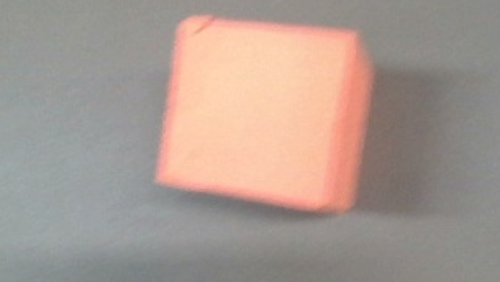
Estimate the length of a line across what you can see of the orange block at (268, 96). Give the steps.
Real span ~ 5.9 cm
Opposite edges: (254, 199), (278, 26)
Span in the image = sqrt((278 - 254)**2 + (199 - 26)**2) = 175 px
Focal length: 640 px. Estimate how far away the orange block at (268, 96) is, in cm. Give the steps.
Distance = focal length * real span / span in the image = 640 * 5.9 / 175 = 21.6 cm
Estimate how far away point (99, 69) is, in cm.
29.4
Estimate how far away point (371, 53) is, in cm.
26.7
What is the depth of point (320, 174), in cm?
21.1
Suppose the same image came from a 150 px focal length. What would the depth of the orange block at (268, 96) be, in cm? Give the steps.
Distance = focal length * real span / span in the image = 150 * 5.9 / 175 = 5.1 cm
